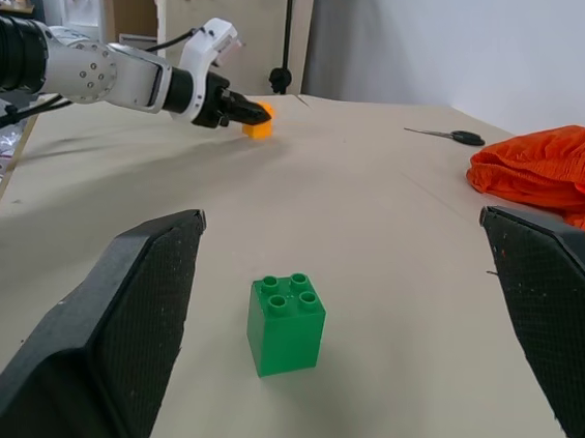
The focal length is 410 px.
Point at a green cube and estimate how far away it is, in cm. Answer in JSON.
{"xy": [287, 322], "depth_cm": 19.9}
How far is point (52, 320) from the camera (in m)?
0.059
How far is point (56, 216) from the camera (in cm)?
30.5
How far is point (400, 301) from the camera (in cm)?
27.9
